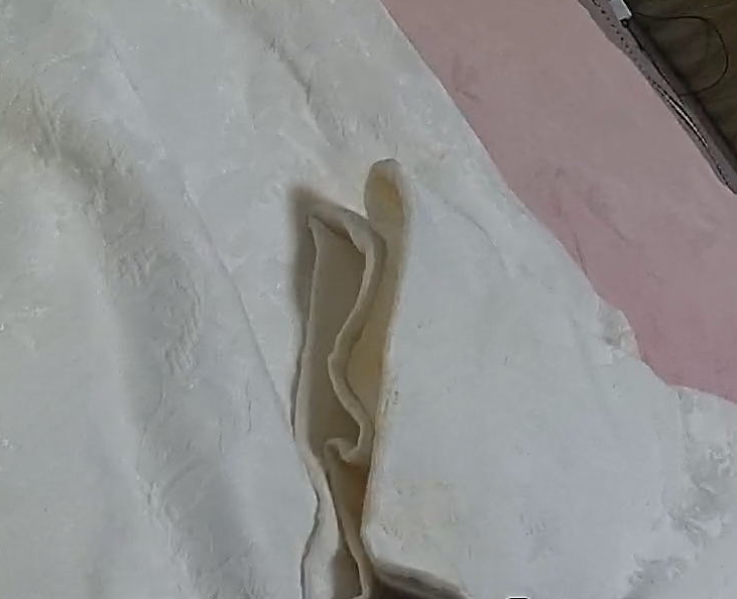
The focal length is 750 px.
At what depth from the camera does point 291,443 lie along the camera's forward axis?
146 millimetres

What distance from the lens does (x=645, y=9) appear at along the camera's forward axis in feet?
4.901

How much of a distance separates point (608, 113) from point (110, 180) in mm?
515

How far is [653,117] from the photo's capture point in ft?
2.429

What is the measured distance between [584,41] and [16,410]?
0.654m

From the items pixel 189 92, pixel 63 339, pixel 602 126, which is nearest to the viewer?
pixel 63 339

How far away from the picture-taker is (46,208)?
0.438 ft

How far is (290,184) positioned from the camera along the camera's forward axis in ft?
0.644

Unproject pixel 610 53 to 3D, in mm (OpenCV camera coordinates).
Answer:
(240, -263, 727)

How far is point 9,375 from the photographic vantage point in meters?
0.112

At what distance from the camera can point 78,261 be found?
133 millimetres

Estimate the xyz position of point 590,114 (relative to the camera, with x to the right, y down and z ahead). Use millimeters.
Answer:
(158, -140, 527)

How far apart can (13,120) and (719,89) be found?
1786mm

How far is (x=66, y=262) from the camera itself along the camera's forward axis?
0.430 feet

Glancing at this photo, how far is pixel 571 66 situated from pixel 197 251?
48.5 cm

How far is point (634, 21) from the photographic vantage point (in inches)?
59.69

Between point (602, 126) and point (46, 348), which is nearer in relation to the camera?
point (46, 348)

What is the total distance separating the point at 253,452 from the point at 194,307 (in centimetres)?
3.1

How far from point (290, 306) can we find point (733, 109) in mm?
1789

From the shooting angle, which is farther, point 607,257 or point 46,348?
point 607,257

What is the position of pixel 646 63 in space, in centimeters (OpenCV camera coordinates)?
(55.3, -51.1, 143.7)

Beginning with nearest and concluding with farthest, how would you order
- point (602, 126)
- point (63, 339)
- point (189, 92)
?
point (63, 339) → point (189, 92) → point (602, 126)
